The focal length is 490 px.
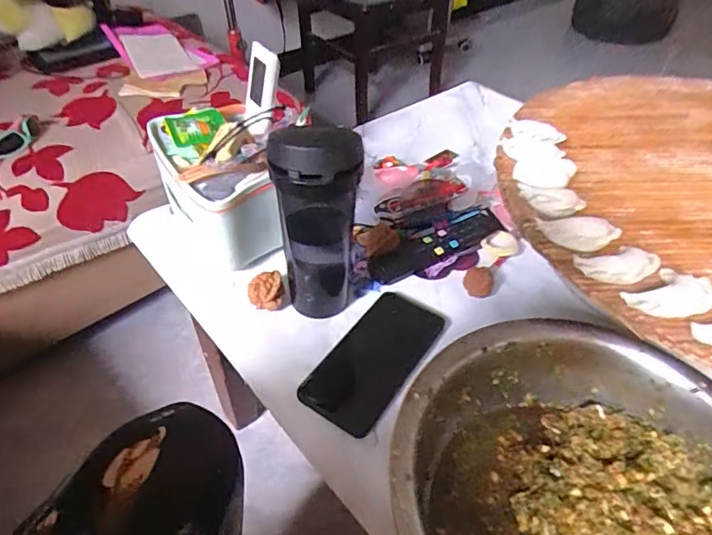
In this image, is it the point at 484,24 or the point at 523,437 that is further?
the point at 484,24

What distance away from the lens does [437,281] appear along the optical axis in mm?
580

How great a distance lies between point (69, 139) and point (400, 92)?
1.65m

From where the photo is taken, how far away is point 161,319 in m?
1.18

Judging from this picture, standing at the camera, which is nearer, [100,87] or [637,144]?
[637,144]

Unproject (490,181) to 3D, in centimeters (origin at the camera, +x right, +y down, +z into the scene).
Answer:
(19.2, -12.2, 70.6)

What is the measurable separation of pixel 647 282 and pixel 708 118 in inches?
12.97

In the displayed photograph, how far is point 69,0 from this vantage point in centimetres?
128.6

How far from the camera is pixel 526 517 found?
1.188 feet

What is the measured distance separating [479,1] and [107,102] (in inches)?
82.10

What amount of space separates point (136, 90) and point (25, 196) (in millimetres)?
344

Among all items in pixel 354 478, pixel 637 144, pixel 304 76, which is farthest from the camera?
pixel 304 76

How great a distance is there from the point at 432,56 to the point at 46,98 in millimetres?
1587

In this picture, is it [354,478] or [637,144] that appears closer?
[354,478]

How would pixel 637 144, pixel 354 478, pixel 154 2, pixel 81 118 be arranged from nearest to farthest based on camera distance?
pixel 354 478
pixel 637 144
pixel 81 118
pixel 154 2

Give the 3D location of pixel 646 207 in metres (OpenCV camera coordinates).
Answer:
(0.266, -0.055, 0.452)

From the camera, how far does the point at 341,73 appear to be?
1.83 meters

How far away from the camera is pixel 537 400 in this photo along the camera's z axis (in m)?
0.45

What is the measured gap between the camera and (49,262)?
0.93m

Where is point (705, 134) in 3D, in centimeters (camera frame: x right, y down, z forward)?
(38.7, -14.8, 54.8)

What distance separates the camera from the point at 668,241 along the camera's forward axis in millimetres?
420

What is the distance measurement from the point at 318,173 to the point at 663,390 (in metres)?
0.32

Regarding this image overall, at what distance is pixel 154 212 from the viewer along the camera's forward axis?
0.68m
